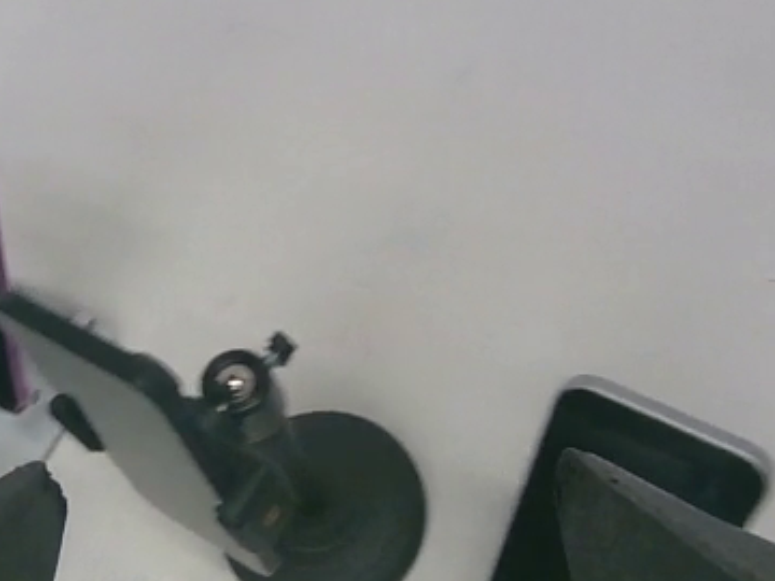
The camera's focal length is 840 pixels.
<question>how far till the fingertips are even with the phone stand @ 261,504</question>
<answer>Looks like 5.6 centimetres.</answer>
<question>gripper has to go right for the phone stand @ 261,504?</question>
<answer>no</answer>
